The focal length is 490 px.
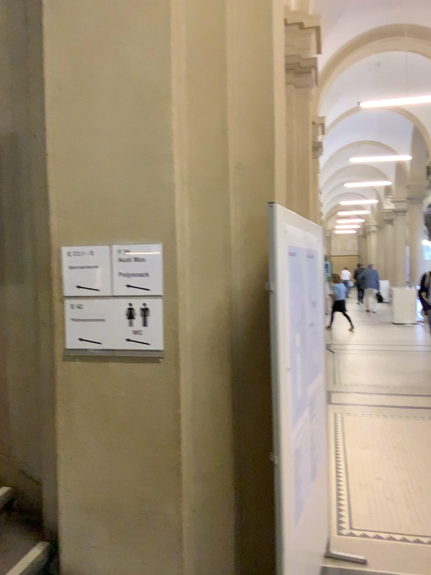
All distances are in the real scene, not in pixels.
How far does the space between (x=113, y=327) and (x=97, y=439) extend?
48 cm

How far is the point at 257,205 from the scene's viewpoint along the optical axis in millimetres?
2163

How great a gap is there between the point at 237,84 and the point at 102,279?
1.04m

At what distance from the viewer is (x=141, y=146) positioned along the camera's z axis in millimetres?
1916

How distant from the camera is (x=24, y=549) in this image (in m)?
2.19

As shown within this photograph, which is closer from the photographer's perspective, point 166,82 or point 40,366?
point 166,82

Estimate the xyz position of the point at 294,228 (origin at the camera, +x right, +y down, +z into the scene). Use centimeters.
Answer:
(34, -25, 210)

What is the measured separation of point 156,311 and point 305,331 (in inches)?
28.3

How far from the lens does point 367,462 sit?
4.22m

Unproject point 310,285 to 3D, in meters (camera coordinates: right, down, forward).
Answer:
(0.45, -0.01, 2.33)

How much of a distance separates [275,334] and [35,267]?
1271mm

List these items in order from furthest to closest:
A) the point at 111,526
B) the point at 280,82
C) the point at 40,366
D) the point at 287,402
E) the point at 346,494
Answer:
the point at 346,494 → the point at 40,366 → the point at 280,82 → the point at 111,526 → the point at 287,402

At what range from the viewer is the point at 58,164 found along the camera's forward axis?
2.00m

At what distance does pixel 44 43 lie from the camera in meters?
1.97

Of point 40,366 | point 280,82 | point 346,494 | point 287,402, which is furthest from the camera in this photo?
point 346,494

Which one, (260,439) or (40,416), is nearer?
(260,439)

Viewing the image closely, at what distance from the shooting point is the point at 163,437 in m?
1.95

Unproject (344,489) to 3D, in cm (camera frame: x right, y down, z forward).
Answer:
(99, 155, 373)

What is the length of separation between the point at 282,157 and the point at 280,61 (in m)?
0.43

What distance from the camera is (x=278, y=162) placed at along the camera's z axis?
2.20m

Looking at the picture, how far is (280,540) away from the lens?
1.76 metres

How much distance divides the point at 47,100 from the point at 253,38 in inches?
36.6
